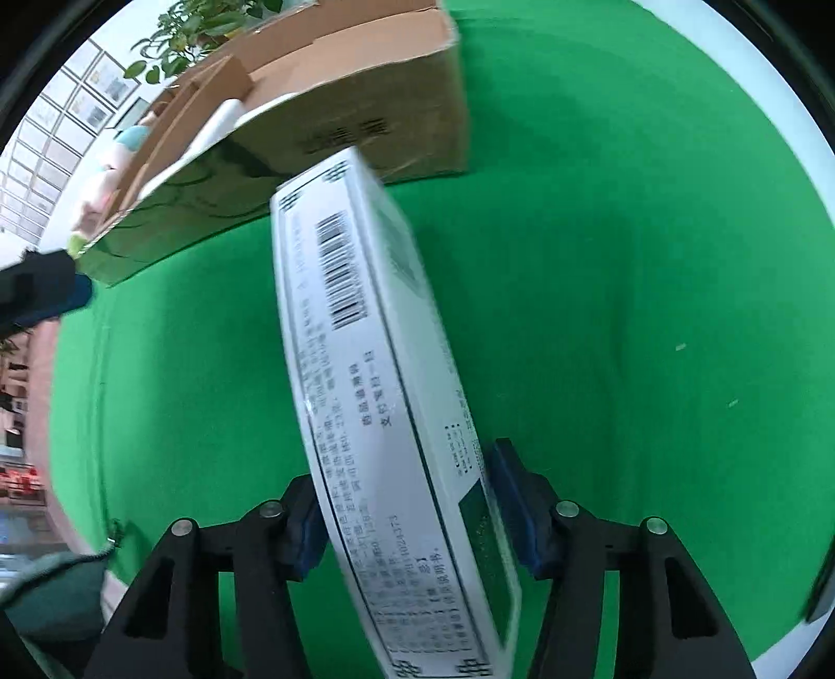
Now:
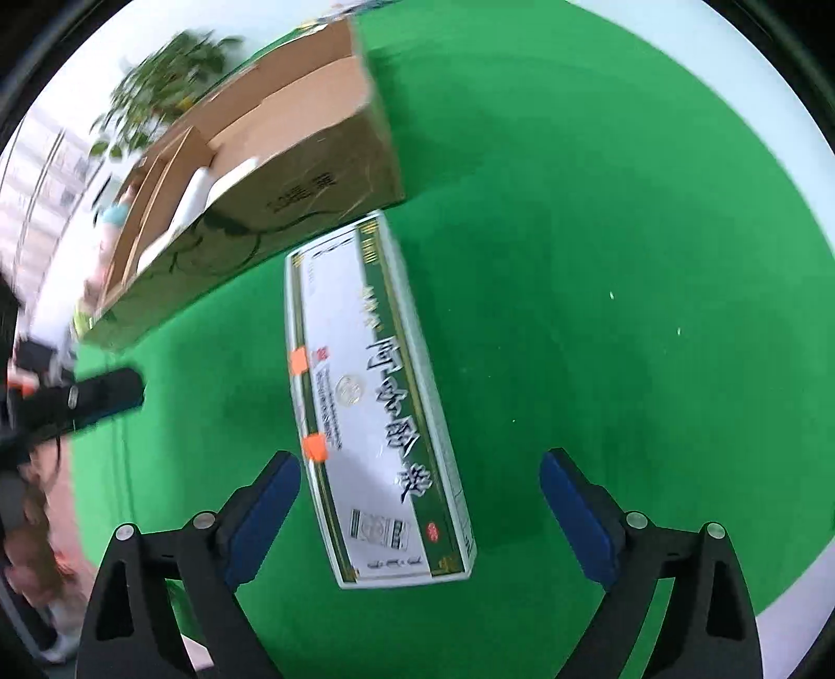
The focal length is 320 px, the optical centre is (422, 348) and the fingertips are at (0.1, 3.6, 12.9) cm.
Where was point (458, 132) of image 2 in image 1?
[546, 119]
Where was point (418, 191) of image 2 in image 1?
[485, 167]
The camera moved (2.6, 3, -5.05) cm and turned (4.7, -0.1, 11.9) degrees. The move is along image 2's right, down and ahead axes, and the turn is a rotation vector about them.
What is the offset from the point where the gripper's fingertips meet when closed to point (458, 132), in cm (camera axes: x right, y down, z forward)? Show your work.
In image 1: (546, 119)
Lens distortion: too large to triangulate
Estimated depth ≈ 24.7 cm
Right of the camera ≈ 3.4 cm
Down from the camera ≈ -20.0 cm
Offset = (right, down, depth) - fingertips = (3.4, -20.0, 24.7) - (0.1, 3.6, 12.9) = (3.3, -23.6, 11.8) cm
Between the fingers? no
